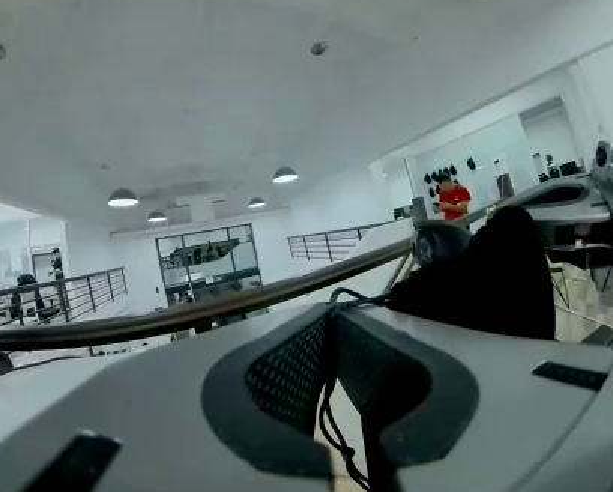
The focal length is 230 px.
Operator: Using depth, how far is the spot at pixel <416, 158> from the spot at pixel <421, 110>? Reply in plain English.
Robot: In the real scene, the spot at pixel <416, 158> and the spot at pixel <421, 110> are separated by 2.35 m, point to point.
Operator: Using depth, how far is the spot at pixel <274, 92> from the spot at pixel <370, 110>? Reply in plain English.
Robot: In the real scene, the spot at pixel <274, 92> and the spot at pixel <370, 110> are separated by 1.64 m, point to point.
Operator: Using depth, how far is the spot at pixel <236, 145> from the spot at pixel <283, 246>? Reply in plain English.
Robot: In the real scene, the spot at pixel <236, 145> and the spot at pixel <283, 246> are separated by 3.52 m, point to point.
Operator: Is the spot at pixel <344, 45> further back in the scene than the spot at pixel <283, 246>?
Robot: No.
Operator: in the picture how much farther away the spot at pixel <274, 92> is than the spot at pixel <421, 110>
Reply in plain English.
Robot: The spot at pixel <274, 92> is farther from the camera than the spot at pixel <421, 110> by 0.50 m.
